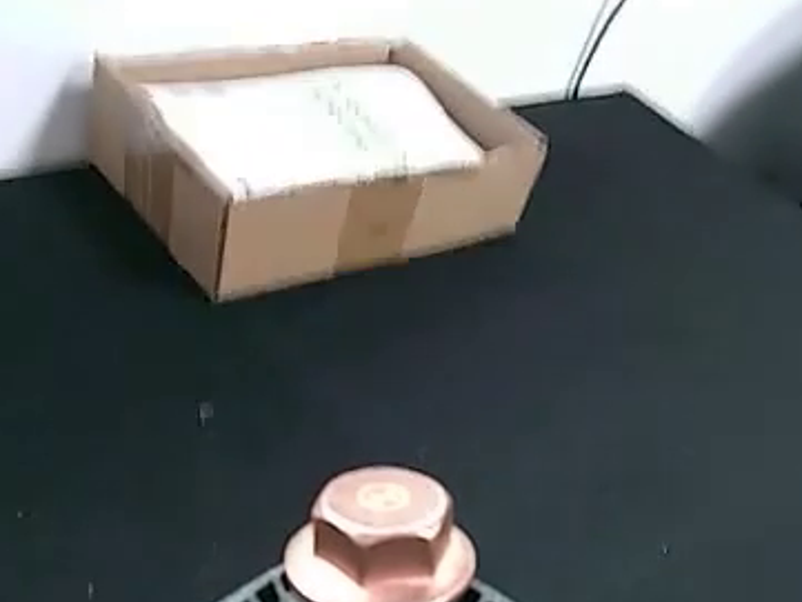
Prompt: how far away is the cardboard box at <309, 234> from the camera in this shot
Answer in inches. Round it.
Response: 16

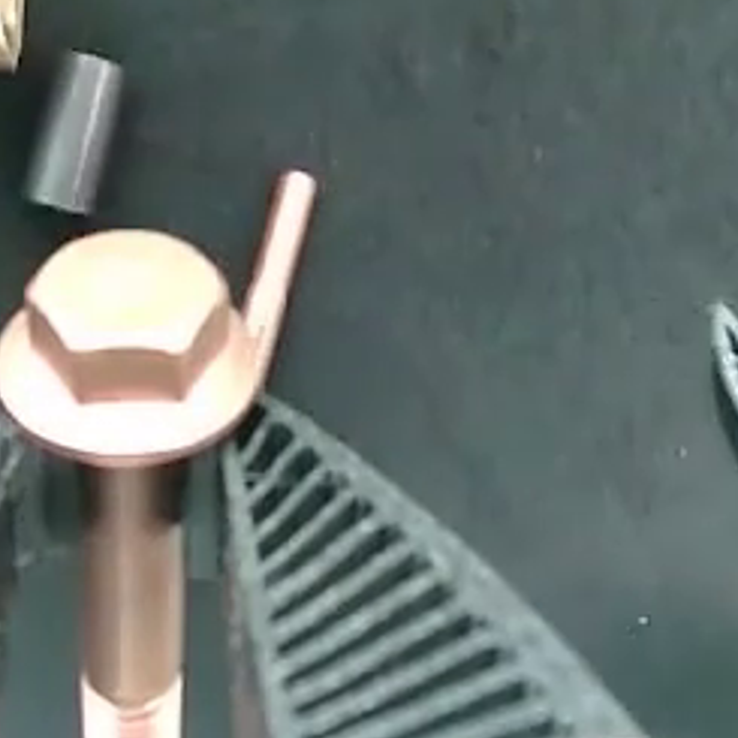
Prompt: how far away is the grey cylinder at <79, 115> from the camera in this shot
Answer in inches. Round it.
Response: 12

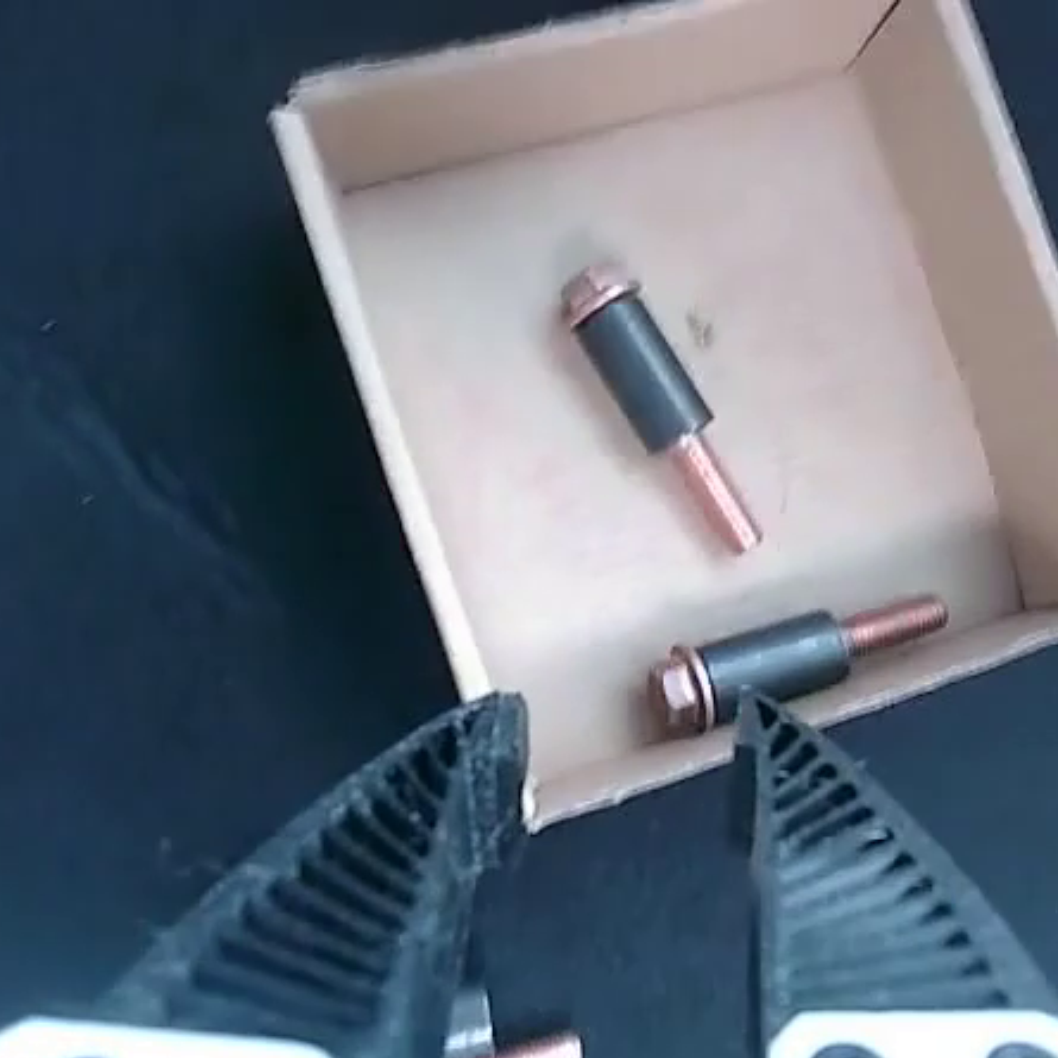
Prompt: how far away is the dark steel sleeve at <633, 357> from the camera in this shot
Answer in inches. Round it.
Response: 10

